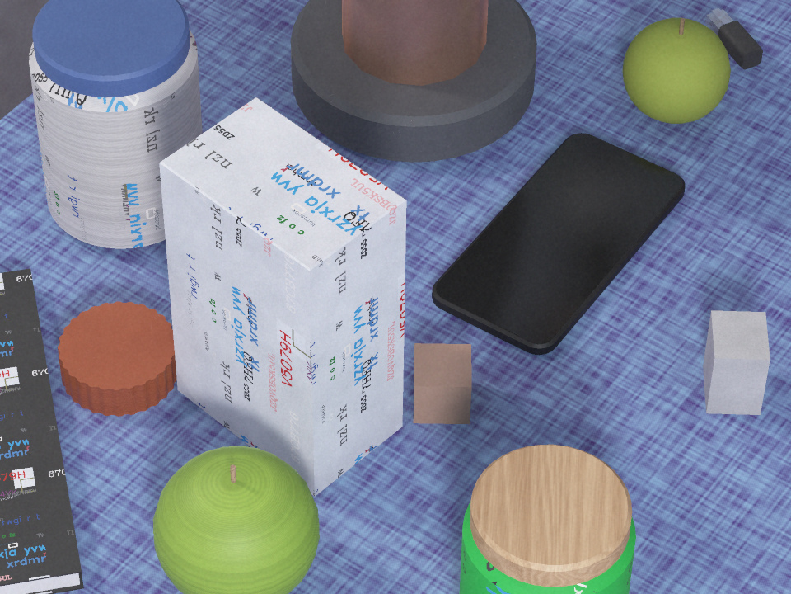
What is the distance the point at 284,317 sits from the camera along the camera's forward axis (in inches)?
46.61

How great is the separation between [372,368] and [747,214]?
10.85 inches

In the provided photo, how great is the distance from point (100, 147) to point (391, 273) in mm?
200

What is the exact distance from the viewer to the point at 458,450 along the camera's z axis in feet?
4.22

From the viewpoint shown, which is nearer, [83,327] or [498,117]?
[83,327]

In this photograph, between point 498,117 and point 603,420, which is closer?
point 603,420

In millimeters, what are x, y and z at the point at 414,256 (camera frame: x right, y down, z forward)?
(10, -22, 1377)

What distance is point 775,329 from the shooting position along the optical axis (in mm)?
1343

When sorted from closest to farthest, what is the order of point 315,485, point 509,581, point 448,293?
1. point 509,581
2. point 315,485
3. point 448,293

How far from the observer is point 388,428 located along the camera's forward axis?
1.28m

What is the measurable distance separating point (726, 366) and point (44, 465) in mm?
344

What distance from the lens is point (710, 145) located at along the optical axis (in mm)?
1438

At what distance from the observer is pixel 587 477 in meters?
1.13

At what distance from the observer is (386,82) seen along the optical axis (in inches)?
55.88

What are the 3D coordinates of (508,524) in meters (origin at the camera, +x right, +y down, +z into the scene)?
(0.049, 0.099, 1.110)

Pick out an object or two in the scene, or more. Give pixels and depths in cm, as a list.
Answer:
- cap (118, 358): 129.7 cm
- cube (442, 384): 127.7 cm

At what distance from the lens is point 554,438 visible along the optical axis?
1.29 metres

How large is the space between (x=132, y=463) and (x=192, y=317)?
84mm
